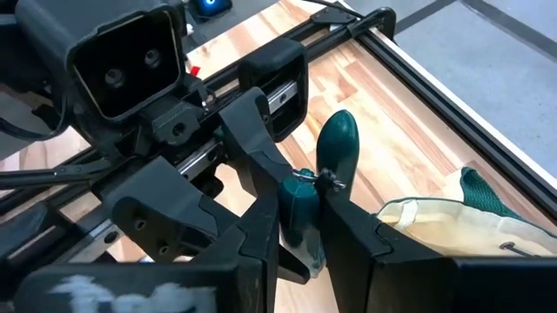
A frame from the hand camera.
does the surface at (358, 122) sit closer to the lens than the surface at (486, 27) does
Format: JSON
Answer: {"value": true}
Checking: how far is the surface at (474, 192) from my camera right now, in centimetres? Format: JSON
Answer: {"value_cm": 21.1}
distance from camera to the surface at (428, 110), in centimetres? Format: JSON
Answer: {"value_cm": 40.1}
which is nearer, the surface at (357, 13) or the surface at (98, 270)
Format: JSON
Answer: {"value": "surface at (98, 270)"}
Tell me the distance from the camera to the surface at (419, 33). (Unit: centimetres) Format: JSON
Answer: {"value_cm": 150.8}
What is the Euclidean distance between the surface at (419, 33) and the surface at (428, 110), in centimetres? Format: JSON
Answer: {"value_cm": 136.7}
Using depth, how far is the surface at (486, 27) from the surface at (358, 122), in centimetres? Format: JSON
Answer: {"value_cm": 150.9}
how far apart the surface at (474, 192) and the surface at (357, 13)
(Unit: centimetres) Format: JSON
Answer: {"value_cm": 37.7}
